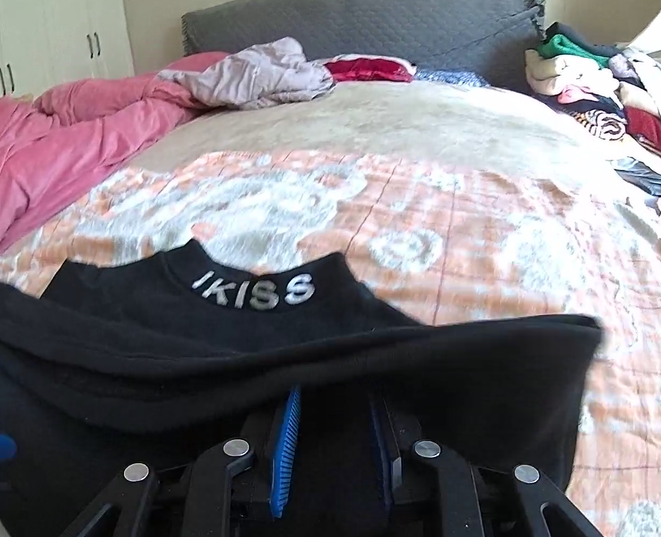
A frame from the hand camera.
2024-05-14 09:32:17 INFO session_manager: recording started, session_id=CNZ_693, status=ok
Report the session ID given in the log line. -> CNZ_693
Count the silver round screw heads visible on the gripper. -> There are four silver round screw heads visible on the gripper.
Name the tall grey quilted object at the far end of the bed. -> It is the bed's headboard.
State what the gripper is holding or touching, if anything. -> A black garment
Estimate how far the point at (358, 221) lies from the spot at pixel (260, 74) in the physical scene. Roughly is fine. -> About 33 inches, straight-line.
